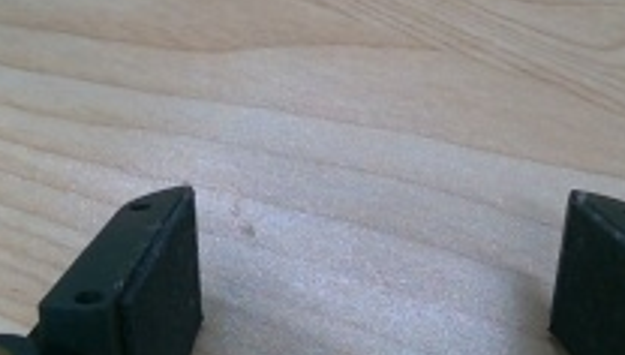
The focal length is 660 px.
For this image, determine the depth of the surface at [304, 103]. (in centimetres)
about 13cm
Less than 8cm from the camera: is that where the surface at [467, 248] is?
no
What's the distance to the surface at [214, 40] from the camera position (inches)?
about 5in
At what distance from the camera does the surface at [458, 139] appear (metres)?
about 0.12m
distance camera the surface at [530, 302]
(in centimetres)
about 11cm
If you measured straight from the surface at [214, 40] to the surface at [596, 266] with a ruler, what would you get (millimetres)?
about 89mm
